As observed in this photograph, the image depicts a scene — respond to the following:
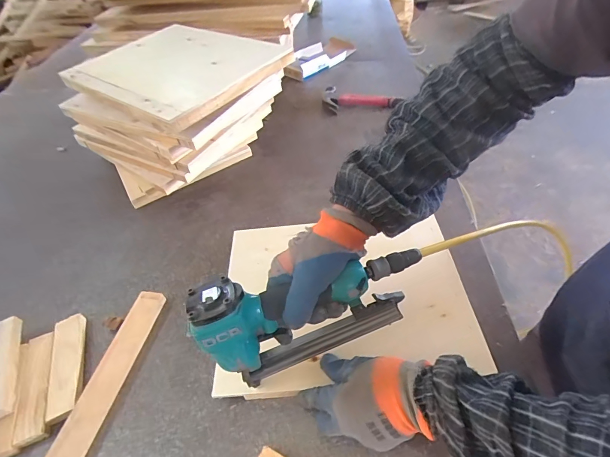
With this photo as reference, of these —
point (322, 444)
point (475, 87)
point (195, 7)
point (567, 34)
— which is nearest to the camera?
point (567, 34)

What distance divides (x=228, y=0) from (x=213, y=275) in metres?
0.88

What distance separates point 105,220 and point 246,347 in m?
0.54

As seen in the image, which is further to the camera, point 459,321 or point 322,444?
point 459,321

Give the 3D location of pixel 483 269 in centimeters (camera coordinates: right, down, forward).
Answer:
(29.2, 6.7, 56.3)

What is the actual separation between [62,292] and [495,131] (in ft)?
2.37

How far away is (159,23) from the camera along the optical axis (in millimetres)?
1136

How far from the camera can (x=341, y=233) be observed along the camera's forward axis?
1.196ft

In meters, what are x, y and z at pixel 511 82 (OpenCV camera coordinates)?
(0.202, -0.142, 0.336)

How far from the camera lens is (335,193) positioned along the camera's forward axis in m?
0.37

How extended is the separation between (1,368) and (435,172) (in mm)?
653

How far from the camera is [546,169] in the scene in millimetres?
1761

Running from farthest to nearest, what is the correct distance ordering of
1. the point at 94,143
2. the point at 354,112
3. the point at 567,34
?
1. the point at 354,112
2. the point at 94,143
3. the point at 567,34

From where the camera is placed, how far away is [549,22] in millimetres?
277

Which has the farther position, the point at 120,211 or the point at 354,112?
the point at 354,112

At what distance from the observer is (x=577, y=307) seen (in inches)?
21.38

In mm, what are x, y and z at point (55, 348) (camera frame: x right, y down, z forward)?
(-384, 185, 530)

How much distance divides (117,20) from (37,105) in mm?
417

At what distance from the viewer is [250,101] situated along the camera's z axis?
67.5cm

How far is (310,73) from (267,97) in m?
0.43

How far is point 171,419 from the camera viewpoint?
45.3 centimetres

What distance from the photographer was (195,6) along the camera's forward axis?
106.8cm

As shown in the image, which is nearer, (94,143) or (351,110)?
(94,143)
